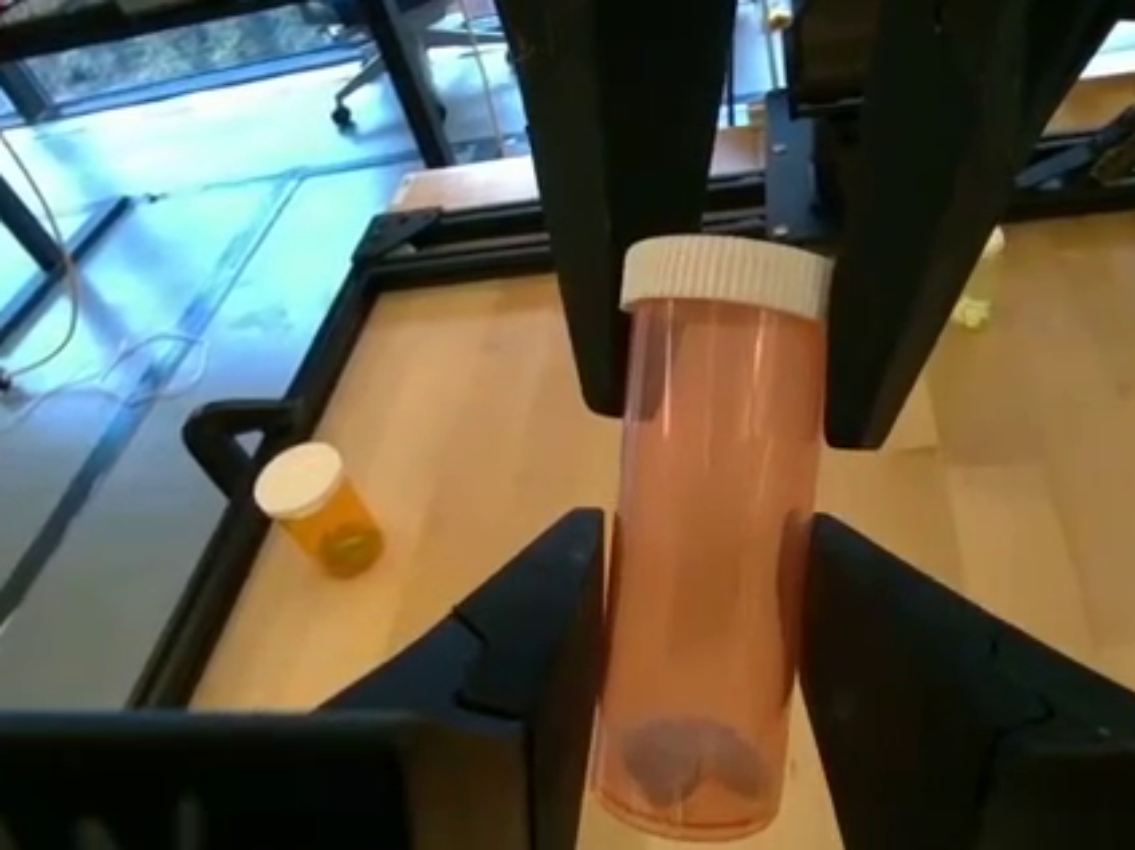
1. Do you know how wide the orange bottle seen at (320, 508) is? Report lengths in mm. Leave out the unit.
40
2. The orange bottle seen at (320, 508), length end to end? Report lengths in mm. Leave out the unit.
75
